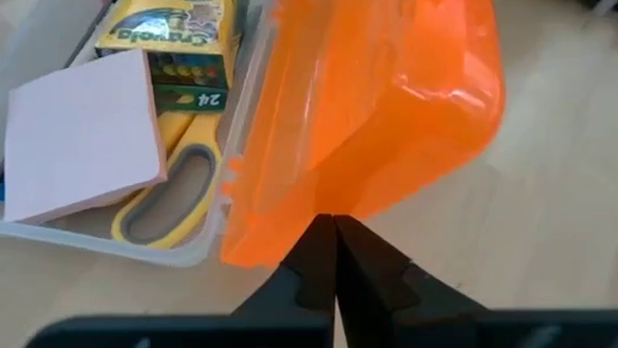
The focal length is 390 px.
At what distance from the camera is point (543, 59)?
0.341m

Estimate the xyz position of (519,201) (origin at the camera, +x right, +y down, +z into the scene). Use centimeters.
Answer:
(13.9, 1.8, 26.0)

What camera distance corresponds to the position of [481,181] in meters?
0.264

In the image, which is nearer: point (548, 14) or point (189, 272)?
point (189, 272)

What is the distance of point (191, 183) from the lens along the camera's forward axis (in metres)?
0.219

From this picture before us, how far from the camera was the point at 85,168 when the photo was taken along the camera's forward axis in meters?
0.191

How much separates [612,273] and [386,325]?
0.828 ft

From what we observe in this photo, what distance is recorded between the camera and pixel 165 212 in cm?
21.1

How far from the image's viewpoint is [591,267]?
9.56 inches

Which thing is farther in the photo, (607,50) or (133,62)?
(607,50)

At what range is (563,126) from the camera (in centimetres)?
30.2

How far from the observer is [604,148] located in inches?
11.66

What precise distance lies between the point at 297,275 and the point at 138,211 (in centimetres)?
16.3

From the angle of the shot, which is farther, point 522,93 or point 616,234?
point 522,93

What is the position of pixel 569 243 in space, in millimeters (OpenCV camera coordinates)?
(165, 44, 249)

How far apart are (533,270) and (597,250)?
2.01 inches

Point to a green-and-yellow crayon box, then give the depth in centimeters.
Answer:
[179,13], 22.8 centimeters

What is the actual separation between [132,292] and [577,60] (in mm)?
395
